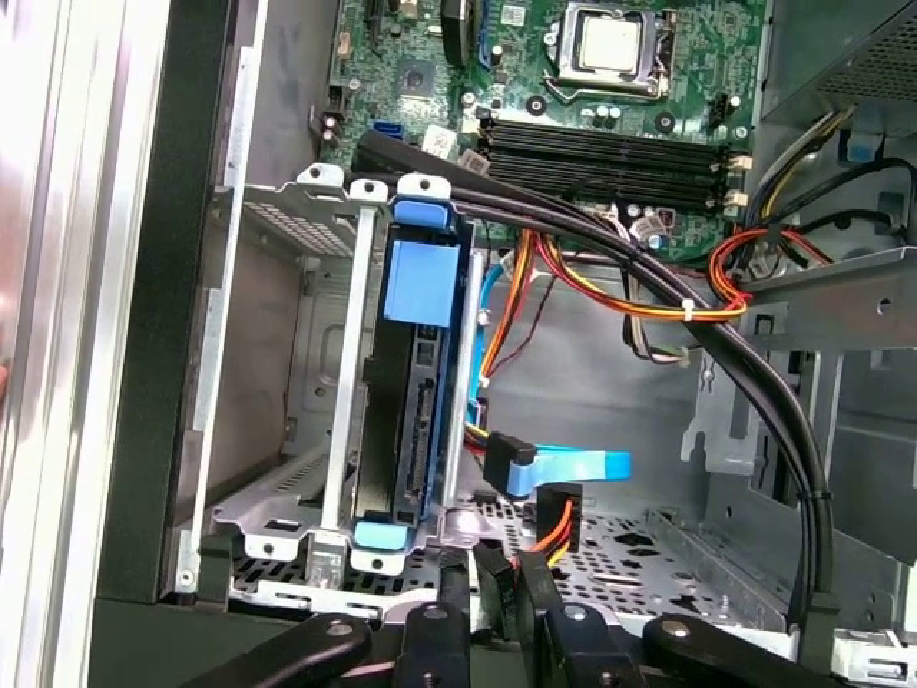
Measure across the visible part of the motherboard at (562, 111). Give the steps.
Physical span ≈ 24.5 cm
Opposite edges: (330, 82), (751, 135)
Span in the image = √((751 - 330)² + (135 - 82)²) = 424 px
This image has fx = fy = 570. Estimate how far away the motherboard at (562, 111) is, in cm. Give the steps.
Depth = focal length × physical span / span in the image = 570 × 24.5 / 424 = 32.9 cm
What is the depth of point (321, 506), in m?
0.23
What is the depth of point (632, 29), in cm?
32.3
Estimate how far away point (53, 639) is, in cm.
34.2
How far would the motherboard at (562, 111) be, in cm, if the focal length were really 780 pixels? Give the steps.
Depth = focal length × physical span / span in the image = 780 × 24.5 / 424 = 45.1 cm
